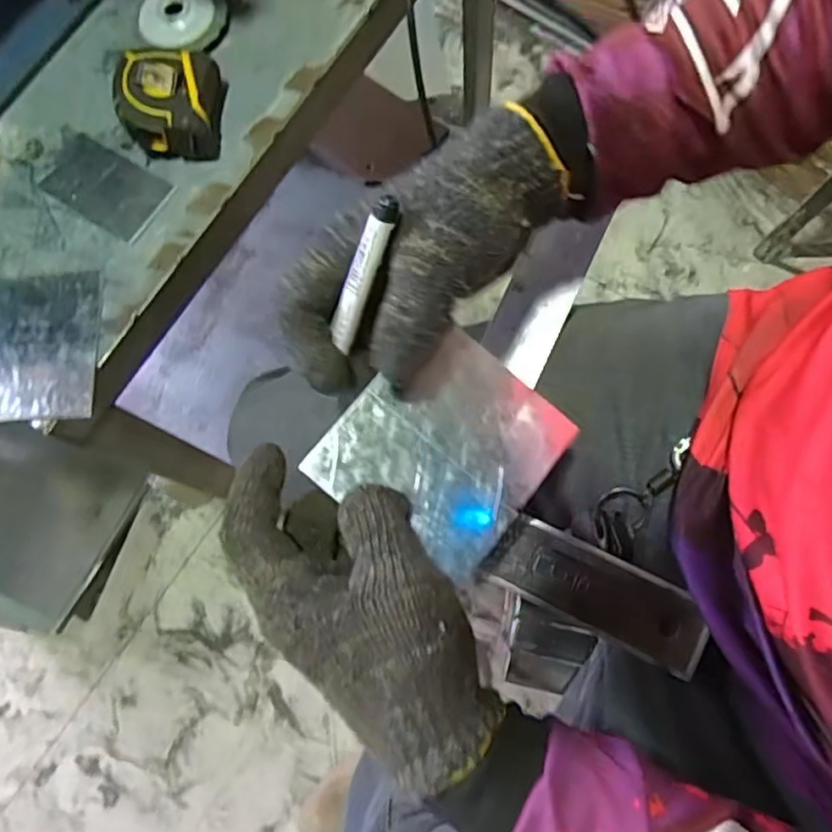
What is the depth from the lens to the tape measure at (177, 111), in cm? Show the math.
Edges: (112, 97), (226, 97)
Physical size across the view ~ 8.3 cm
Size in the image = 226 - 112 = 114 px
Focal length ~ 630 px
Distance = focal length * physical size / size in the image = 630 * 8.3 / 114 = 45.9 cm
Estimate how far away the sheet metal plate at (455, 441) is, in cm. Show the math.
Edges: (462, 330), (335, 500)
Physical size across the view ~ 10.8 cm
Size in the image = sqrt((462 - 335)**2 + (500 - 330)**2) = 212 px
Distance = focal length * physical size / size in the image = 630 * 10.8 / 212 = 32.1 cm
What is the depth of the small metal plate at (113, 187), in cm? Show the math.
Edges: (55, 157), (155, 215)
Physical size across the view ~ 8.7 cm
Size in the image = sqrt((155 - 55)**2 + (215 - 157)**2) = 116 px
Distance = focal length * physical size / size in the image = 630 * 8.7 / 116 = 47.2 cm
